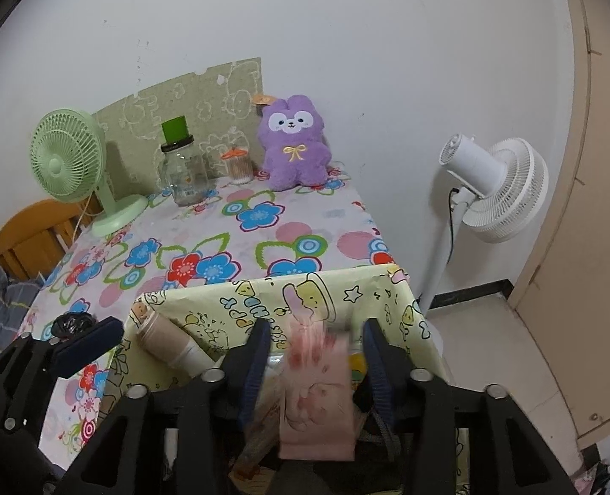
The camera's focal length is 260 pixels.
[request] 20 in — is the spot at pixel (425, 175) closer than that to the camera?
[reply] No.
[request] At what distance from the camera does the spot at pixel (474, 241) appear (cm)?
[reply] About 84.8 cm.
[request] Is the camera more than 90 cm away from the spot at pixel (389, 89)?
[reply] No.
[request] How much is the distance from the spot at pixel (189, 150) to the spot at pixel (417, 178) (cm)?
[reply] About 58.4 cm.
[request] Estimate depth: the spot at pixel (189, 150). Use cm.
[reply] About 45.7 cm.
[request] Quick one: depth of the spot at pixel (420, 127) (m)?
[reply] About 0.581 m.
